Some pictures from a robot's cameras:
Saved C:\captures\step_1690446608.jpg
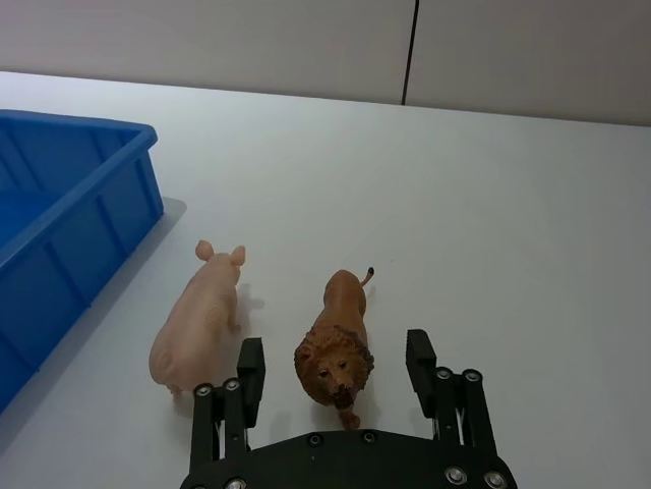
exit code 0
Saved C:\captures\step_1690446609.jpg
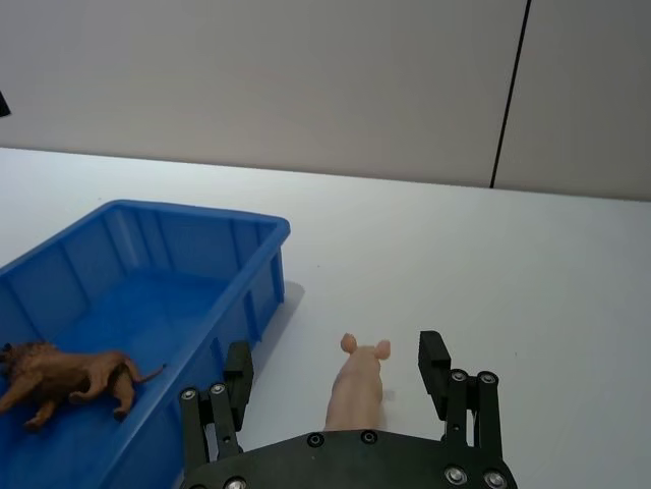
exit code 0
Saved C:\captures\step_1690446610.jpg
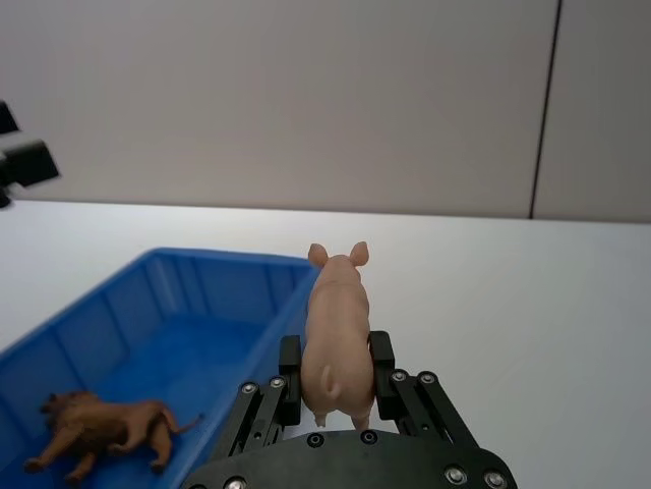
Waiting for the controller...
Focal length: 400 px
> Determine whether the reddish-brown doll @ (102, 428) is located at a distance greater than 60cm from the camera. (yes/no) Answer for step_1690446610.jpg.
No.
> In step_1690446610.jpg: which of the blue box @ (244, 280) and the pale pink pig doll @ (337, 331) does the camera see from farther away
The blue box.
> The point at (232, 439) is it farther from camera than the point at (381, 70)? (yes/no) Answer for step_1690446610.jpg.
No.
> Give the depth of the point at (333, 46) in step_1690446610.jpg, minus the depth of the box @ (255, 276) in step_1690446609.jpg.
21.0cm.
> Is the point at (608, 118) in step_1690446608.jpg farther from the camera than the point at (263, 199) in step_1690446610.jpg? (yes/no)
No.
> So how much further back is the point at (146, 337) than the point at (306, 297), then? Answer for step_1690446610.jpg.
7.6cm.
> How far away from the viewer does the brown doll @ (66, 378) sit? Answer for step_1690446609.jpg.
25.2cm.
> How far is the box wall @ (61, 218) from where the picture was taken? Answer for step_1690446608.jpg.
21.7cm.
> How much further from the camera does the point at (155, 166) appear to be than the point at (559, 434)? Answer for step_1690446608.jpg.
18.9cm.
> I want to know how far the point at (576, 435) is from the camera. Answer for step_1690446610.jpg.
24.6cm.
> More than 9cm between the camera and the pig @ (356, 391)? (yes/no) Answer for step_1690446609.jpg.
Yes.
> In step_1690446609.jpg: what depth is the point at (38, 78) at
61.5cm.
